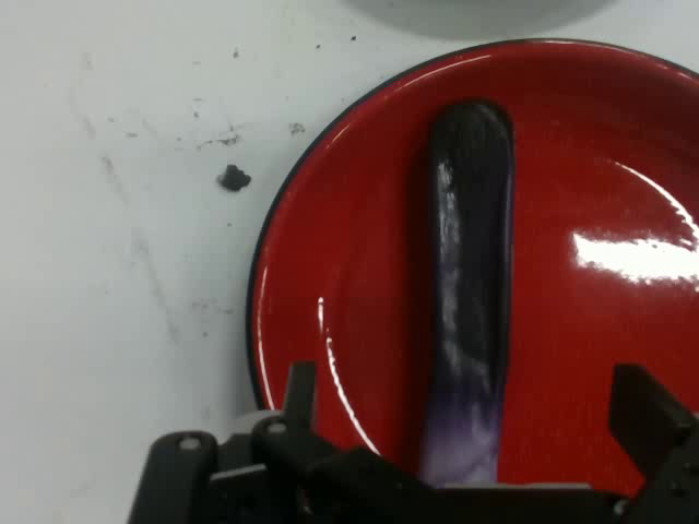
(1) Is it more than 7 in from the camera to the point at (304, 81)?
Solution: Yep
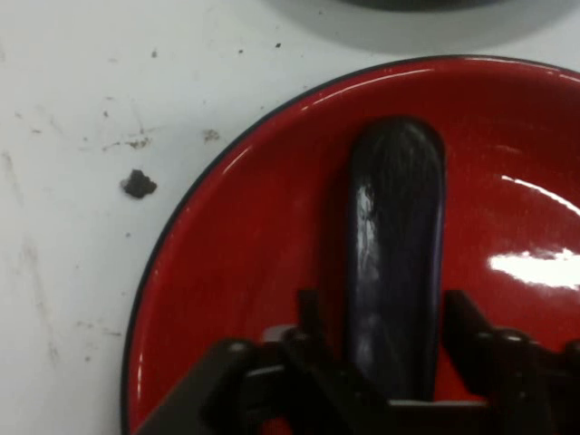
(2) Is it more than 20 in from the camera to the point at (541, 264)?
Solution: Nope
